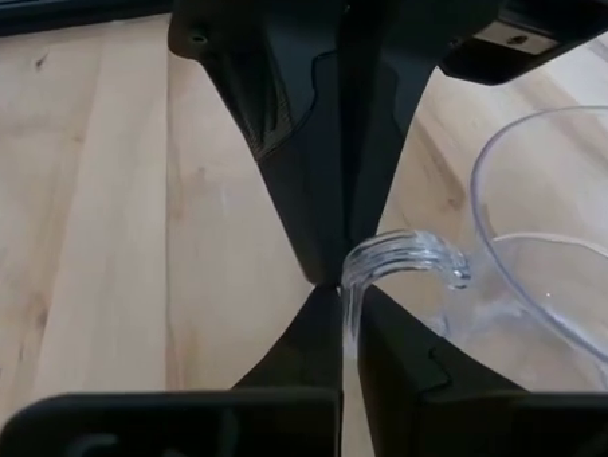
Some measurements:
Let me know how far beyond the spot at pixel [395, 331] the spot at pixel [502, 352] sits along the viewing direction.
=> 7 centimetres.
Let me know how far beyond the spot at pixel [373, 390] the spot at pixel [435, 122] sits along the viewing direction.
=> 15 centimetres.
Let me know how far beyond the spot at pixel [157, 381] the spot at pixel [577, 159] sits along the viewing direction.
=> 6 centimetres.
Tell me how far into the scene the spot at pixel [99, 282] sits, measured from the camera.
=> 18 centimetres.
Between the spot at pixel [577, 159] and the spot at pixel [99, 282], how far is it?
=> 23 centimetres.
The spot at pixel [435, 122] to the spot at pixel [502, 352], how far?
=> 13 centimetres.
